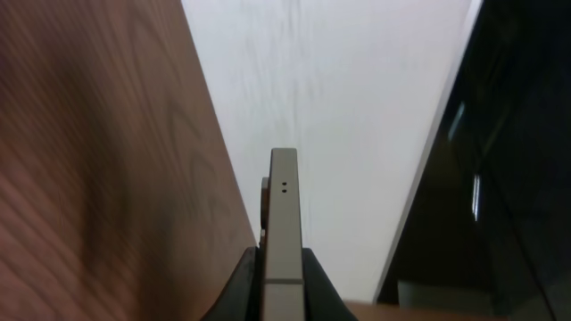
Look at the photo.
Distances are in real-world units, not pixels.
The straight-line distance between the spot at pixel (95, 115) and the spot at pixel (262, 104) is 0.263 m.
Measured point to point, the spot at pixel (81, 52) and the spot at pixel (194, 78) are 0.195 m apart.
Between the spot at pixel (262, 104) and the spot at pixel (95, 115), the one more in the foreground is the spot at pixel (95, 115).
